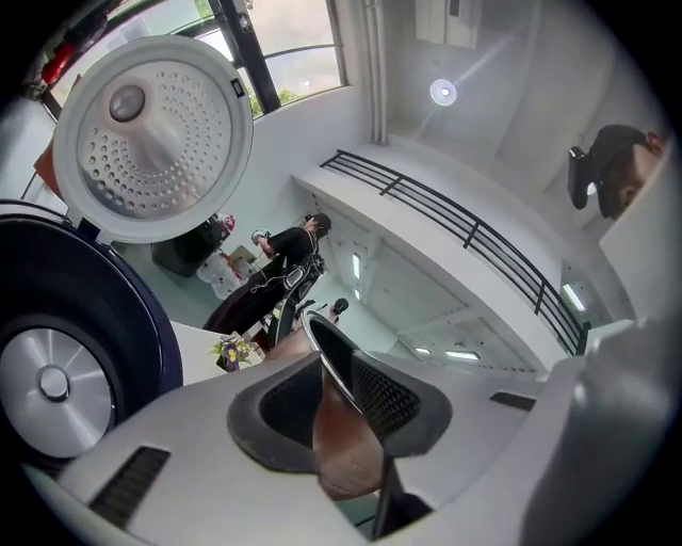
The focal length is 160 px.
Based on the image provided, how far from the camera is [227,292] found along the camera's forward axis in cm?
233.0

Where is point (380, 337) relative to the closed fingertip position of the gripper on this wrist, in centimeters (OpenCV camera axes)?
(161.4, 230.1, 534.5)

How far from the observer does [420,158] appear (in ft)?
9.363

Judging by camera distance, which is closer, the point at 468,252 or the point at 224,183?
the point at 224,183

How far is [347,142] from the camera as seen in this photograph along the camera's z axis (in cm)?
313.5

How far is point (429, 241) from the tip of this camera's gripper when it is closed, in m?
2.154

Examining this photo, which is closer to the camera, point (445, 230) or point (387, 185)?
point (445, 230)

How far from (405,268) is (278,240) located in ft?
7.791

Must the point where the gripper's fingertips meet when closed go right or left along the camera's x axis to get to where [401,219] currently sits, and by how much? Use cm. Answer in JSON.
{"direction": "right", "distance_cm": 88.0}

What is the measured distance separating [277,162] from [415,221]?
2529mm

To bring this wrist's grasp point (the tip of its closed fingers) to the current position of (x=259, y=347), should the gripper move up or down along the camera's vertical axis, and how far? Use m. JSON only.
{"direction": "down", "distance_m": 0.928}

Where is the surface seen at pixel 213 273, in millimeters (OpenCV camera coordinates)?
(-1868, 17, 2116)

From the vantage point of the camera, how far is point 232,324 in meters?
1.060

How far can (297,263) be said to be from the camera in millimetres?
1227

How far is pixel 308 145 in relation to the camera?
2630 mm

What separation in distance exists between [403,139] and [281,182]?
294.8 cm

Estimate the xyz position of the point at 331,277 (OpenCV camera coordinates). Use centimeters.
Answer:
(-16.6, 21.9, 648.5)

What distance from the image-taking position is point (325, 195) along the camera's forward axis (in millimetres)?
2566

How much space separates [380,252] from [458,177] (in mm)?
2251

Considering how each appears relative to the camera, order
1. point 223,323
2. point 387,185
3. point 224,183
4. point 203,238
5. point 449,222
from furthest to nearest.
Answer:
point 387,185
point 449,222
point 203,238
point 223,323
point 224,183

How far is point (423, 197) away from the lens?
7.779ft

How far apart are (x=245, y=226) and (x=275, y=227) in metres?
0.703

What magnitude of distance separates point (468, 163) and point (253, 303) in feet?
13.617

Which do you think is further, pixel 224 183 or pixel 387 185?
pixel 387 185

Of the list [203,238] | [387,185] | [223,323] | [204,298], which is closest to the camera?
[223,323]

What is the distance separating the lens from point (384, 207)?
7.086 ft

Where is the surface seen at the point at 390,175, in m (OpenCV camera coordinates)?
(1.027, -1.830, 2.677)
